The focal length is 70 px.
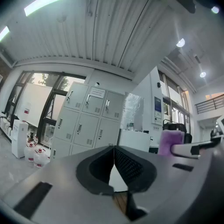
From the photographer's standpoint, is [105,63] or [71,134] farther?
[105,63]

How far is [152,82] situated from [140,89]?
70.9 centimetres

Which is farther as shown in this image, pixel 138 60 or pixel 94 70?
pixel 94 70

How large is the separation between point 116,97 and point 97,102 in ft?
1.04

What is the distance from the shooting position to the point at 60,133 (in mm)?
736

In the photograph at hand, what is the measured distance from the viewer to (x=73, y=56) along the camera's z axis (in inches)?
55.53

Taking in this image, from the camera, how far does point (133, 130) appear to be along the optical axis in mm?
975

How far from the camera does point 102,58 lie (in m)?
1.44

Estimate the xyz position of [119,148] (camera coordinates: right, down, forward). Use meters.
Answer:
(0.011, 0.059, 0.097)

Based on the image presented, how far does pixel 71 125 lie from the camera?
0.80m

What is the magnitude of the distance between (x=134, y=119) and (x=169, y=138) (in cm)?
98.8

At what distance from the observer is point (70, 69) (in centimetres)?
156.1

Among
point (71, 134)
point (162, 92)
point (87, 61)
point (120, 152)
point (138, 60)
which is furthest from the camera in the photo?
point (162, 92)

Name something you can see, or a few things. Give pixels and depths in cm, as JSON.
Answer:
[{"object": "cloth", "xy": [169, 140], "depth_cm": 13.1}]

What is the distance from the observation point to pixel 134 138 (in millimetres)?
884

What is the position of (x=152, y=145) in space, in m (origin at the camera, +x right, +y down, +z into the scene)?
(1.086, 0.902, 1.494)

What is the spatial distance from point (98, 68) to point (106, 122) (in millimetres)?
1537

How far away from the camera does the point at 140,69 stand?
1.30 m
